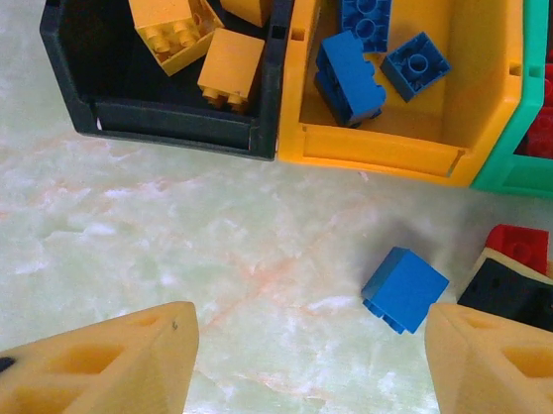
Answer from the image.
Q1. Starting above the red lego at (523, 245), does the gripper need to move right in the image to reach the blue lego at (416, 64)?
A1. No

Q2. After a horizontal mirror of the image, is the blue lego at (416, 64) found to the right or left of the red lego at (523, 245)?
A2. Right

